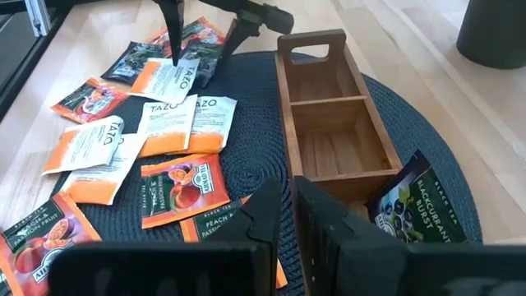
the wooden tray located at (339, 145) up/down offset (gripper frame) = 1.3 inches down
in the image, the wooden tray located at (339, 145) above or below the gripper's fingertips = above
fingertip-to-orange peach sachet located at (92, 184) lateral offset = 6.9 inches left
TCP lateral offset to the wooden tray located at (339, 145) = 2.4 inches right
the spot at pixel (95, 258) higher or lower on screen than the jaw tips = lower
